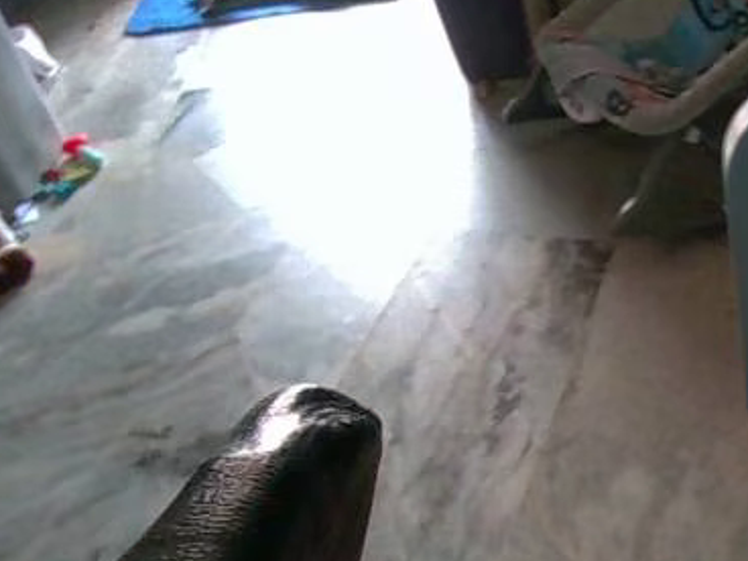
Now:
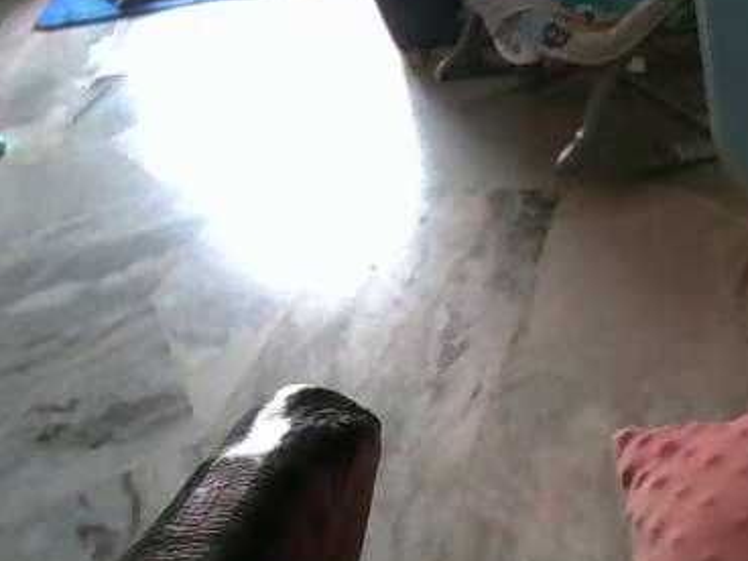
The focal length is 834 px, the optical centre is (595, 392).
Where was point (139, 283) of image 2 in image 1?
[224, 313]
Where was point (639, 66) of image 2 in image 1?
[695, 136]
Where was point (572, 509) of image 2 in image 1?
out of view
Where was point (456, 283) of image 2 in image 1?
[513, 334]
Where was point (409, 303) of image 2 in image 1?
[469, 352]
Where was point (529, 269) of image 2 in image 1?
[581, 324]
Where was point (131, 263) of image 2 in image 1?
[216, 291]
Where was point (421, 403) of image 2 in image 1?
[477, 454]
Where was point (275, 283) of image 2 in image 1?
[347, 322]
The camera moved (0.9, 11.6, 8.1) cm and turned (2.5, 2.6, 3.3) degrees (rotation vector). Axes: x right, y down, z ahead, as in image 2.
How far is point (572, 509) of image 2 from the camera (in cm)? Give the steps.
Same point in image 1: out of view, so can't triangulate
Estimated depth ≈ 80.5 cm
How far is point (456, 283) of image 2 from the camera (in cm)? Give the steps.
Same point in image 1: (513, 334)
Lens distortion: small
Without the rotation = (513, 334) rotated by (-2.5, -2.6, -3.3) degrees = (473, 376)
Shift in y = 376 - 283 = 93 px
Pixels from centre = 376 - 392 = -16 px
Depth = (focal length * move down - pixels from centre * move ahead) / shift = (834 * 11.6 - (-16) * 8.1) / 93 = (9674.4 - (-129.6)) / 93 = 9804 / 93 = 105.4 cm
